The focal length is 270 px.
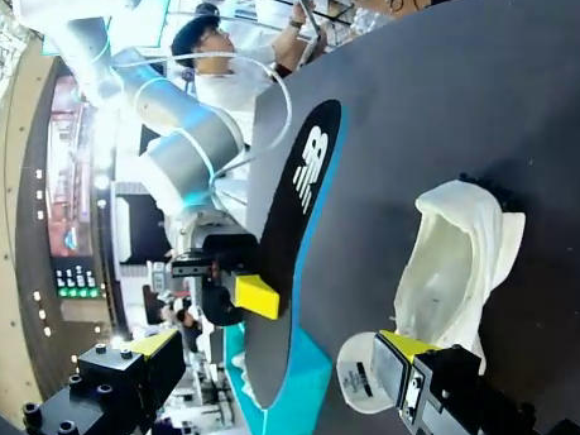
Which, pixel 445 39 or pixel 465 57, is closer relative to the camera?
pixel 465 57

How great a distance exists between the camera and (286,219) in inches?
7.46

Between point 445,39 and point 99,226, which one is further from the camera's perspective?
point 99,226

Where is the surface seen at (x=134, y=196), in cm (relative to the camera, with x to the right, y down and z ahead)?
(-363.4, -53.7, 552.1)

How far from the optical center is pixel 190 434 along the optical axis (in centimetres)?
366.2

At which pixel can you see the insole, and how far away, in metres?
(302, 204), 0.172 metres

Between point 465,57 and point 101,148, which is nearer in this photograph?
point 465,57

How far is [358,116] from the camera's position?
0.440 metres

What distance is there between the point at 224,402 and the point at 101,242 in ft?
15.044

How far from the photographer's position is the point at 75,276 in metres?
4.875

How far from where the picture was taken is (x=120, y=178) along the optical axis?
210.62 inches

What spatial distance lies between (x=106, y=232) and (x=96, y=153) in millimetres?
1897

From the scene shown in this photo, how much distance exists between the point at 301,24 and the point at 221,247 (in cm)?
114.5

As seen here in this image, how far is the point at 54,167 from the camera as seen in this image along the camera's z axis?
440.2 centimetres

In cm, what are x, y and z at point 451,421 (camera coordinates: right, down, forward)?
(3.8, 4.6, 3.9)

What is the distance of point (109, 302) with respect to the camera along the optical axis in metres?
5.218

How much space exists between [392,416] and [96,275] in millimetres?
6935

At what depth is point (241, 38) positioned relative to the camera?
10.853 feet
